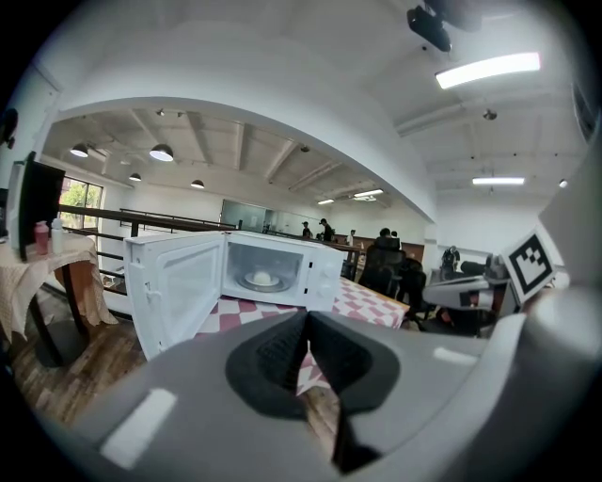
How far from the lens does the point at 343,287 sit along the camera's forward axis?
82.5 cm

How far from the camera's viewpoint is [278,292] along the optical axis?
1.747 ft

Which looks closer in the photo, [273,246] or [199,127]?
[273,246]

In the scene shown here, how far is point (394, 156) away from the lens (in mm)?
2259

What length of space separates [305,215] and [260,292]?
214.82 inches

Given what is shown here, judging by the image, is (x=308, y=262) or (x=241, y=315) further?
(x=308, y=262)

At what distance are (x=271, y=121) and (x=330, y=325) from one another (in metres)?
1.80

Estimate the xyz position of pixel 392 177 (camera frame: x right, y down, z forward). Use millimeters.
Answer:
(1658, -1170, 2240)

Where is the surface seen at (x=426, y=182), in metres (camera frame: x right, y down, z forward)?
(3.506, -1.663, 3.101)

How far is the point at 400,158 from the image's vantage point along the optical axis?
2.36 meters

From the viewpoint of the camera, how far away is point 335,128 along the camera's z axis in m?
1.58

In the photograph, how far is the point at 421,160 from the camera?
2.94 metres

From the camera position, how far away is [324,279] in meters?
0.50

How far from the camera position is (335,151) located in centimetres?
166.0

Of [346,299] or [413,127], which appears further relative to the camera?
[413,127]

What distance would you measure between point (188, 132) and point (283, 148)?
2722mm

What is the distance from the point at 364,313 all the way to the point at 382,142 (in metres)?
2.83

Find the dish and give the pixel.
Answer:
(263,278)
